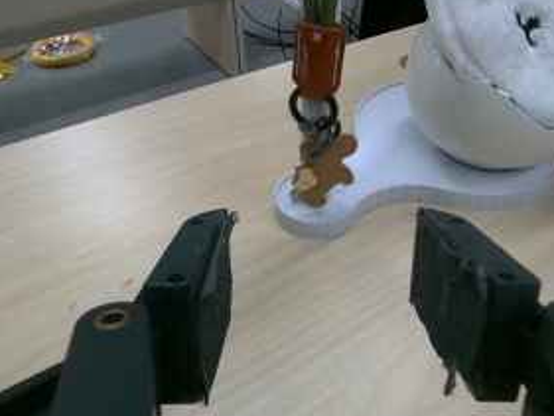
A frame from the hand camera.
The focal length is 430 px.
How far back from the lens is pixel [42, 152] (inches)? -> Roughly 14.4 inches
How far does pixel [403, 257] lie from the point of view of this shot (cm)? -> Roughly 27.1 centimetres
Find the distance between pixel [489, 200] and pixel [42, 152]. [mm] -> Roughly 356 millimetres
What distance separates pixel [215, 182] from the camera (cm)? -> Roughly 33.0 centimetres
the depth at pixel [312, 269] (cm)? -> Roughly 26.6 centimetres
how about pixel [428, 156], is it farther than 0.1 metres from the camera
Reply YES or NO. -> YES
